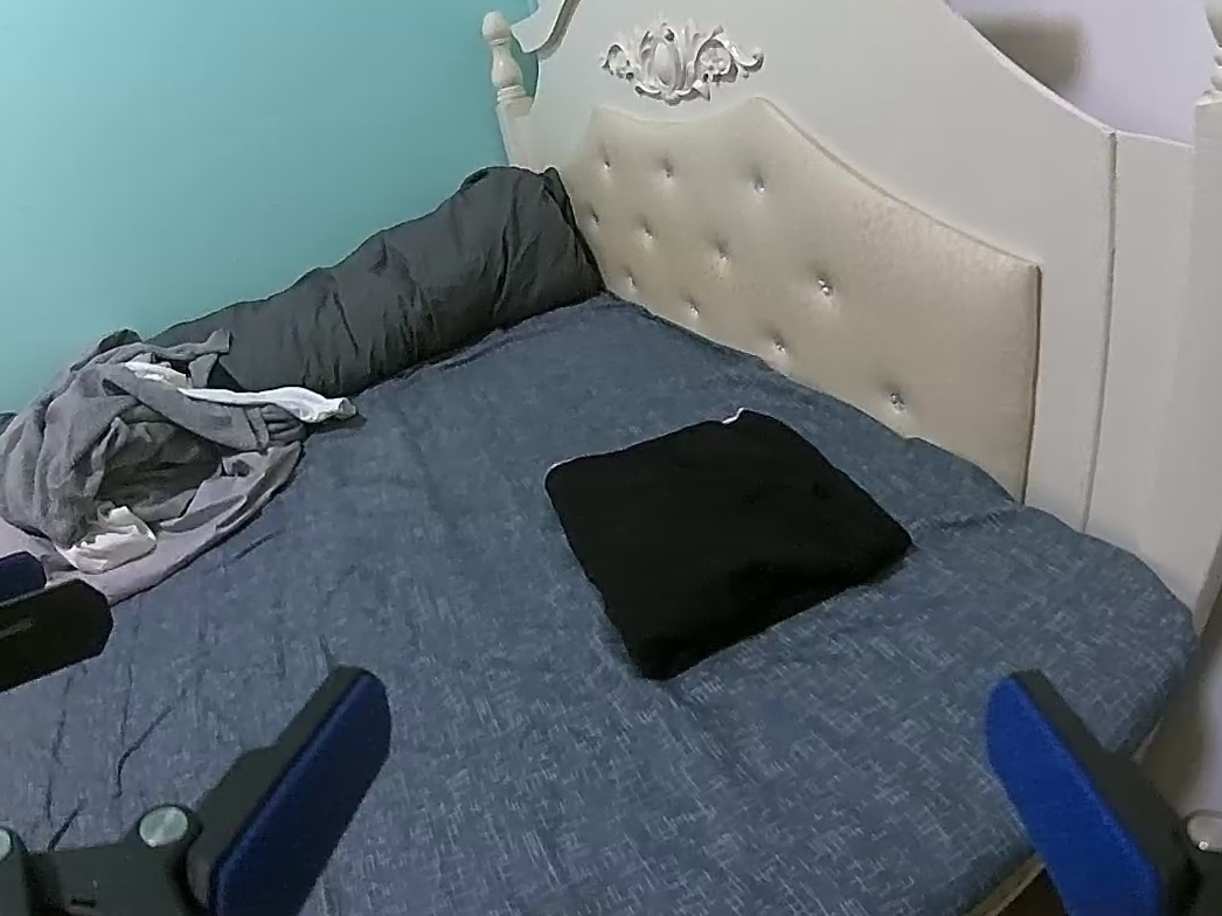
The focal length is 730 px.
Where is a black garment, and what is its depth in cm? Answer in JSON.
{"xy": [705, 535], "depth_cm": 56.7}
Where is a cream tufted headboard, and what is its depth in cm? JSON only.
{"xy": [790, 151], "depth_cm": 64.9}
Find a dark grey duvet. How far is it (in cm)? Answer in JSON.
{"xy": [595, 883], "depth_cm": 38.0}
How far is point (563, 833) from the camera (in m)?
0.415
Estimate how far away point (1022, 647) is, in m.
0.441
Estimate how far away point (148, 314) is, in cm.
111.1
